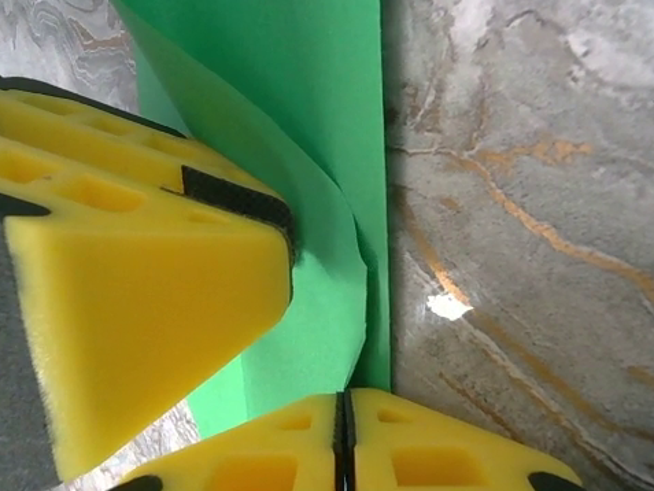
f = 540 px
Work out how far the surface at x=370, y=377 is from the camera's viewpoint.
0.093 metres

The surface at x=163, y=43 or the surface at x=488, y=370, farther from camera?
the surface at x=163, y=43

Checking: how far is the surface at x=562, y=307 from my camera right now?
0.066 metres

